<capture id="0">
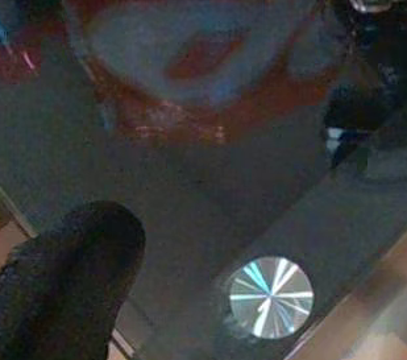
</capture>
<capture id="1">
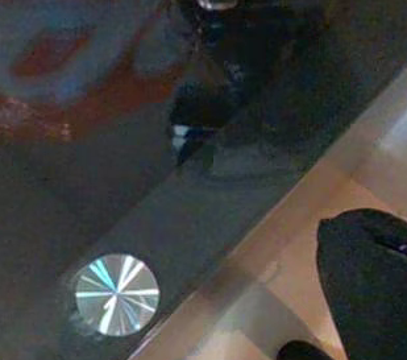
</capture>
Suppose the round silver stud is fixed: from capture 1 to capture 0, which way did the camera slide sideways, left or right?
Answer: left
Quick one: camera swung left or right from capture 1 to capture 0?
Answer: left
